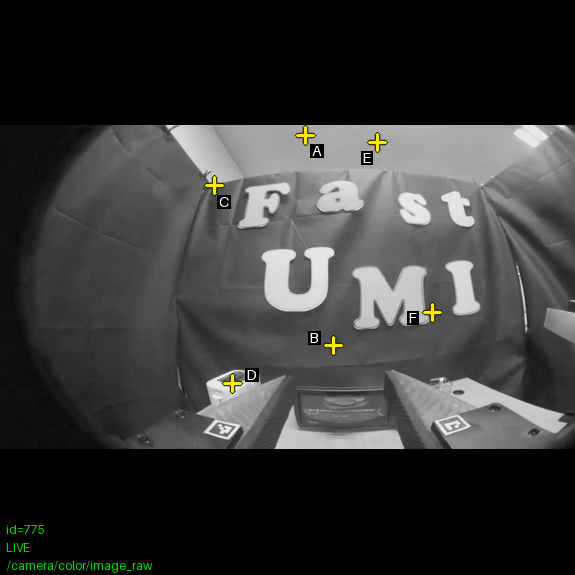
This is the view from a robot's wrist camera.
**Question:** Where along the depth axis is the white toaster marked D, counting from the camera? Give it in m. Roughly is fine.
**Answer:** 0.64 m

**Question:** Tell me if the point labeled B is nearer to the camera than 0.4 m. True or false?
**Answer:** false

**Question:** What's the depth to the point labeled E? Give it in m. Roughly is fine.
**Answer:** 1.67 m

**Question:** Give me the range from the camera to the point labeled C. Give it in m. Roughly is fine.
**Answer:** 1.31 m

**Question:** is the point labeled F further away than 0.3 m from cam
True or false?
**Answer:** true

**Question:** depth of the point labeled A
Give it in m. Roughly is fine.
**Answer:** 1.84 m

